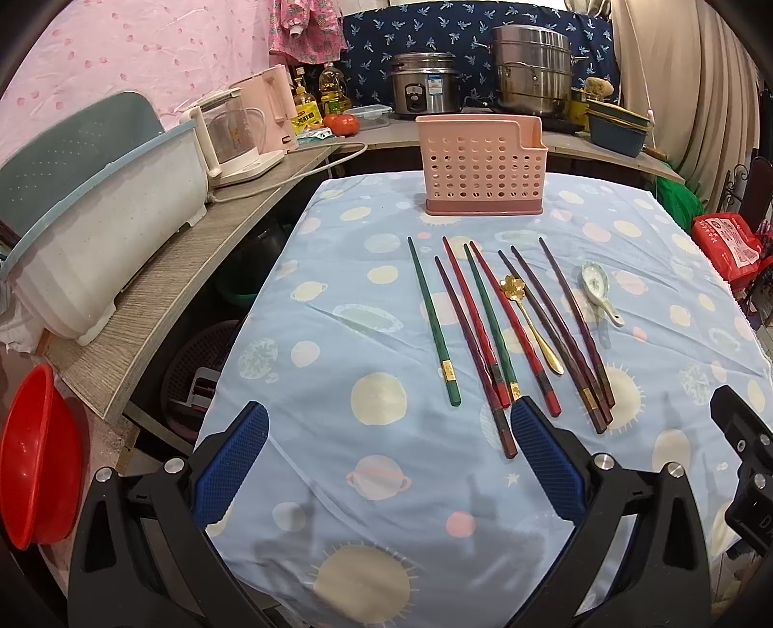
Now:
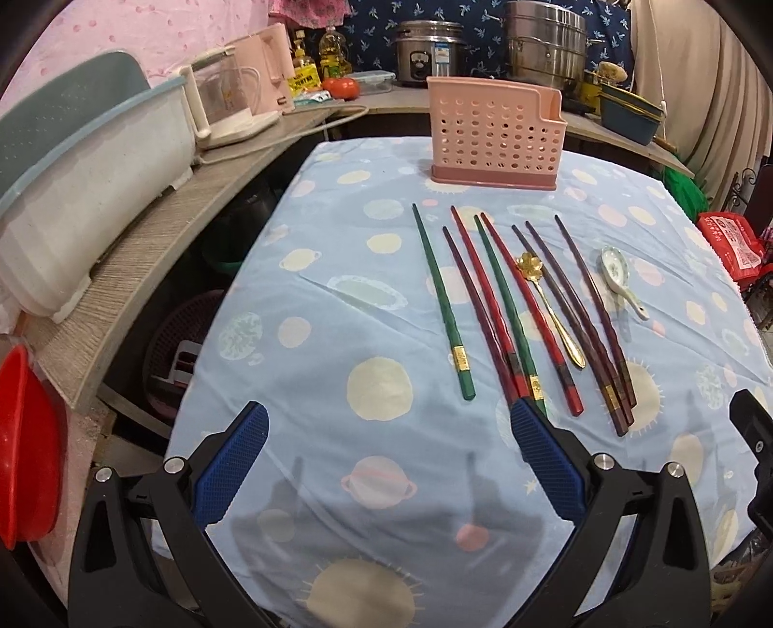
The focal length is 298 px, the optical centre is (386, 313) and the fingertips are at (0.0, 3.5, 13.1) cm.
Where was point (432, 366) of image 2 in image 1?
[424, 379]
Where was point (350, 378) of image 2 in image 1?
[353, 391]
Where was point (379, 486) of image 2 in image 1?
[378, 481]
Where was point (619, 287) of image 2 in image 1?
[598, 299]
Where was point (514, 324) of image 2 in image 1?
[497, 340]
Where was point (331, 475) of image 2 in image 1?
[338, 473]
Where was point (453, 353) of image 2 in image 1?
[442, 367]
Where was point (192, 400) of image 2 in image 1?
[214, 414]
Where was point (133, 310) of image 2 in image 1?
[160, 335]
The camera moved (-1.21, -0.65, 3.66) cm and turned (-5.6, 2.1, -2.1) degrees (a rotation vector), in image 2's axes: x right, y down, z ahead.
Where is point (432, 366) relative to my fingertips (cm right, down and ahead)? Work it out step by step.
Same point in image 1: (424, 379)
Lens distortion: small
With the camera's turn undone = (424, 379) rotated by (5.6, -2.1, 2.1) degrees = (411, 350)
Shift in x = 411 - 432 = -21 px
Pixels from centre = 411 - 386 = 25 px
Depth = (focal length * move right - pixels from centre * move ahead) / shift = (298 * (-1.21) - 25 * 3.66) / (-21) = (-360.58 - 91.5) / (-21) = -452.08 / (-21) = 21.5 cm
Right of the camera = (x - centre x) * depth / focal length = (432 - 386) * 21.5 / 298 = 3.3 cm
Down from the camera = (y - centre y) * depth / focal length = (366 - 313) * 21.5 / 298 = 3.8 cm
Offset = (right, down, depth) - fingertips = (3.3, 3.8, 21.5) - (0.0, 3.5, 13.1) = (3.3, 0.3, 8.4) cm
Would the fingertips close on that exact spot? no
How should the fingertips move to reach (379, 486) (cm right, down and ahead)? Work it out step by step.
Same point in image 1: (378, 481)
Lens distortion: large, but it mostly cancels out here
With the camera's turn undone = (378, 481) rotated by (5.6, -2.1, 2.1) degrees = (362, 444)
Shift in y = 444 - 486 = -42 px
Pixels from centre = 444 - 313 = 131 px
Depth = (focal length * move down - pixels from centre * move ahead) / shift = (298 * (-0.65) - 131 * 3.66) / (-42) = (-193.7 - 479.46) / (-42) = -673.16 / (-42) = 16.0 cm
Right of the camera ≈ -0.5 cm
Down from the camera ≈ 10.6 cm
Offset = (right, down, depth) - fingertips = (-0.5, 10.6, 16.0) - (0.0, 3.5, 13.1) = (-0.5, 7.1, 2.9) cm
Would the fingertips close on that exact spot? no
